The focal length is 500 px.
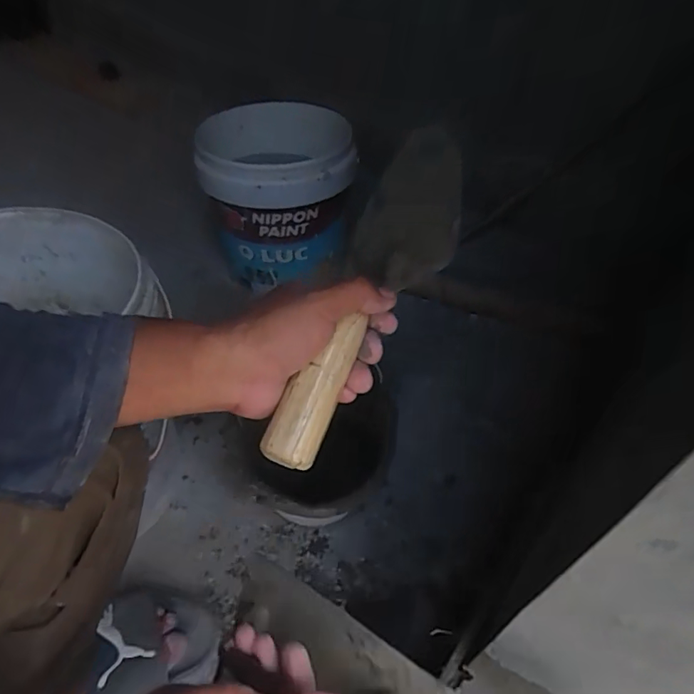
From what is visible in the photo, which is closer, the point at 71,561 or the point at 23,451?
the point at 23,451

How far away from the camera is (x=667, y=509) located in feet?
0.662

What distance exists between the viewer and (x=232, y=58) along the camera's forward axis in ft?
3.818

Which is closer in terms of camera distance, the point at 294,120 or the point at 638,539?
the point at 638,539

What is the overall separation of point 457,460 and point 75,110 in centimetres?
168.3

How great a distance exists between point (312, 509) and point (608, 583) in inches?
15.01

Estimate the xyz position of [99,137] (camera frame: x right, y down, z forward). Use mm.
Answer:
(-809, -683, 1633)

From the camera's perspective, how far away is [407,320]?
3.349ft

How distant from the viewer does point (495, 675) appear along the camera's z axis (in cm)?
40.5

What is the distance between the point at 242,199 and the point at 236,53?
1.614 ft

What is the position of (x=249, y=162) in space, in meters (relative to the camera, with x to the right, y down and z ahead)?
(-0.160, -0.301, 0.815)

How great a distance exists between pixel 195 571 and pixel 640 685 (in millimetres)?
568

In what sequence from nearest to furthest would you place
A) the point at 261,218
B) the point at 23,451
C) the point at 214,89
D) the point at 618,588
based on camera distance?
the point at 618,588 → the point at 23,451 → the point at 261,218 → the point at 214,89

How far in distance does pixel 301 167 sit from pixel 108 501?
648mm

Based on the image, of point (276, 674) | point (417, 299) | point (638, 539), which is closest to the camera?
point (638, 539)

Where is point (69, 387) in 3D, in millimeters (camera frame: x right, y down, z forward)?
(-150, 22, 270)

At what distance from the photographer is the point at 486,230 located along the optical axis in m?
1.132

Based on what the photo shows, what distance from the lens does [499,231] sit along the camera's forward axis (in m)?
1.126

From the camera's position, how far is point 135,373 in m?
0.277

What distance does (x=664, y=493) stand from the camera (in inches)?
7.83

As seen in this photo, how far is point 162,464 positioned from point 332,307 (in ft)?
1.567

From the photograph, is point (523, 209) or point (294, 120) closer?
point (294, 120)

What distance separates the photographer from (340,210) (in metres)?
0.876
